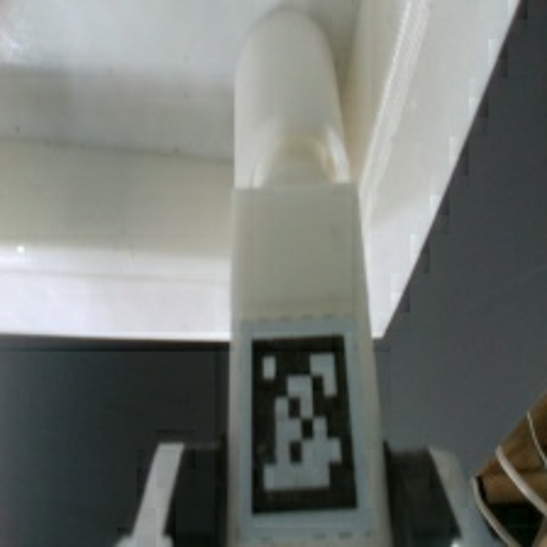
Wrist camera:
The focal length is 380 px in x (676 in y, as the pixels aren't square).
Operator: Judging from the image, how far is the leg at (299, 269) from the spot at pixel (404, 299)? Answer in inches. Reply in plain English.
Robot: The estimated distance from the spot at pixel (404, 299) to the leg at (299, 269) is 5.2 in.
Operator: Compute the depth of the leg at (299, 269) in camera coordinates. Answer in inches. Reply in plain English.
Robot: From the lens, the leg at (299, 269) is about 3.0 in away.
Operator: What is the range offset of the spot at pixel (404, 299) behind the spot at pixel (304, 137)? Answer in inches. Reply in plain English.
Robot: The spot at pixel (404, 299) sits deeper in the scene than the spot at pixel (304, 137), by 3.8 in.
Operator: Which is nearer in depth, the spot at pixel (504, 137) or the dark tabletop at (98, 416)? Reply in plain English.
Robot: Of the spot at pixel (504, 137) and the dark tabletop at (98, 416), the lower depth value goes to the spot at pixel (504, 137).
Operator: distance camera the spot at pixel (284, 347)
Answer in inches. Reply in plain English.
Robot: Seen from the camera, the spot at pixel (284, 347) lies at a depth of 2.9 in.
Operator: Let me know the depth of the spot at pixel (203, 67). Answer in inches. Reply in plain English.
Robot: The spot at pixel (203, 67) has a depth from the camera of 4.7 in.
Operator: How far are the dark tabletop at (98, 416) and the spot at pixel (203, 67) from each other? Answer in inches. Reply in plain English.
Robot: The vector from the dark tabletop at (98, 416) to the spot at pixel (203, 67) has a length of 6.2 in.
